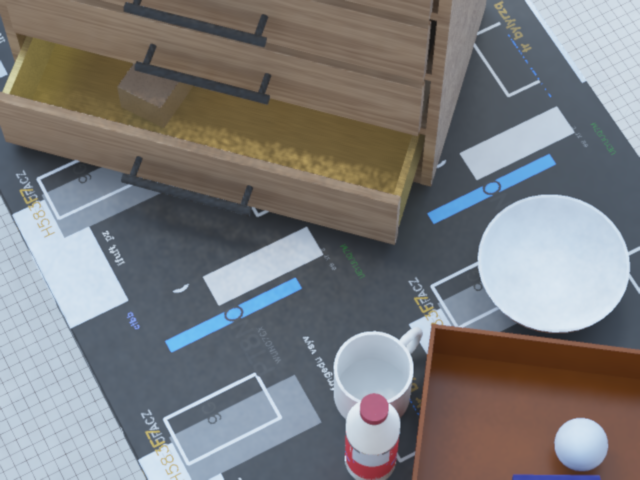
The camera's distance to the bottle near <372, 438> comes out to 1.83 m.
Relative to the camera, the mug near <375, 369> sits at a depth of 2.00 m.
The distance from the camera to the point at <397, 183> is 2.00 m.
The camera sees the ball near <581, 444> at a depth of 1.90 m.
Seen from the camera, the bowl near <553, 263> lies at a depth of 2.06 m.
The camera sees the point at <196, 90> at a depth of 2.14 m.
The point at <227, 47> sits 1.93 m from the camera.
